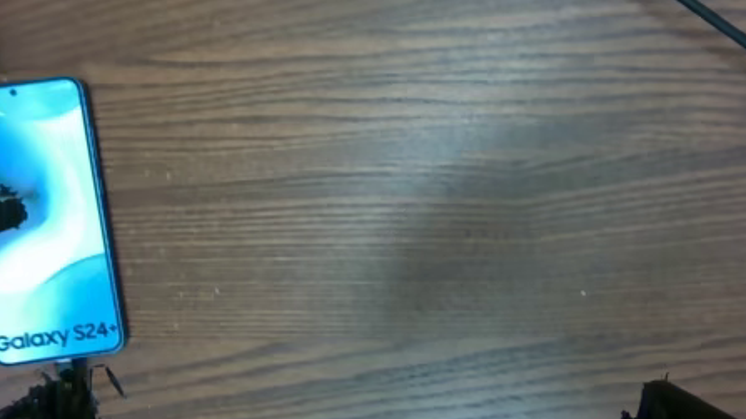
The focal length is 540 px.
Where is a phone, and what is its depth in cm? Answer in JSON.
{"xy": [25, 149], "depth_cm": 30.3}
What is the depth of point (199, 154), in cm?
29.8
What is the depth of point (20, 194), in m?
0.305
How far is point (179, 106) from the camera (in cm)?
29.8
